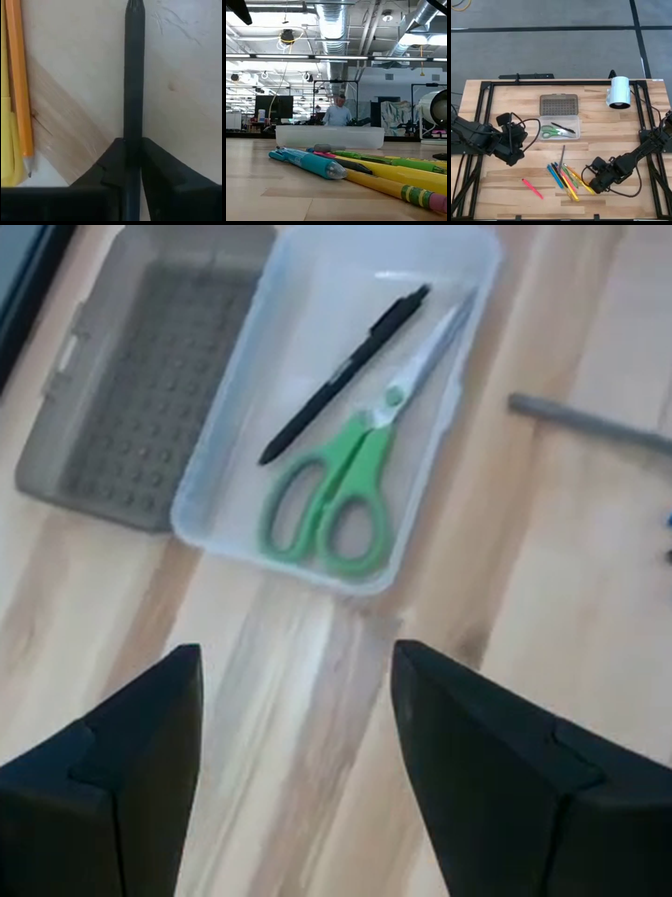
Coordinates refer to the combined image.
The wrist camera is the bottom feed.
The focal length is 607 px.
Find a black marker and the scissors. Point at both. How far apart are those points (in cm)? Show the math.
Black marker: at (340, 373), depth ≈ 36.1 cm
Scissors: at (336, 496), depth ≈ 34.2 cm
Difference in the image plane ≈ 7.6 cm
Depth difference = 36.1 - 34.2 = 1.9 cm
Distance = √(difference in the image plane² + depth difference²) = √(7.6² + 1.9²) = 7.8 cm
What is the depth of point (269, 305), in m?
0.374
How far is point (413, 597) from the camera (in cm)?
32.7
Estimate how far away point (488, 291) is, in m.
0.333
